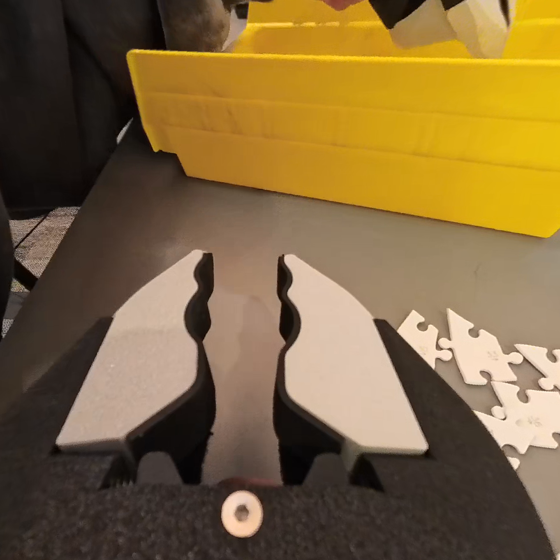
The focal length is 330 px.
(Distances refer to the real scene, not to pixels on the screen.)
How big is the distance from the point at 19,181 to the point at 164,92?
13.6 centimetres

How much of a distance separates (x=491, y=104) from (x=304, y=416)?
0.571 ft

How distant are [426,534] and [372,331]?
48 mm

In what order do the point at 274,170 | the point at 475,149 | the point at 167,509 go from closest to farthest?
the point at 167,509, the point at 475,149, the point at 274,170

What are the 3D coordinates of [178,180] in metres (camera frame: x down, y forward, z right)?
(-0.087, 0.286, -0.093)

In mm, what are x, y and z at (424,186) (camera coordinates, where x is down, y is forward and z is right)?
(-58, 219, 88)

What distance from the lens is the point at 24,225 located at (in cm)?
128.8

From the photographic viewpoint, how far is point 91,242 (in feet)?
0.804

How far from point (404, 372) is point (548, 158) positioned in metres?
0.165

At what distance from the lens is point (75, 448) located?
0.057 m

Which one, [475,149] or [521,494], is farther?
[475,149]

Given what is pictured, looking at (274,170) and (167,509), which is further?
(274,170)

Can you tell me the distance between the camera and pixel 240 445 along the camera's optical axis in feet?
0.518

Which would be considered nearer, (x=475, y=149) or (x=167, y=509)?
(x=167, y=509)

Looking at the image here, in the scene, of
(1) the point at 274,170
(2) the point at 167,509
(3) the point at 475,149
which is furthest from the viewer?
(1) the point at 274,170

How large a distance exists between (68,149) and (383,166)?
9.53 inches

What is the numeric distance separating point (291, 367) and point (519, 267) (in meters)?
0.196

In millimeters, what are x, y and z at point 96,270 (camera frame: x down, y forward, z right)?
(-7, 229, -136)

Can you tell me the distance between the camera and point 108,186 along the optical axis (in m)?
0.287

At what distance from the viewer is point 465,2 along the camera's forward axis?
0.201m

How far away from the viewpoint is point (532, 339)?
0.186m

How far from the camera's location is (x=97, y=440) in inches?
2.30

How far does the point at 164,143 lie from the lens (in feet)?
0.845
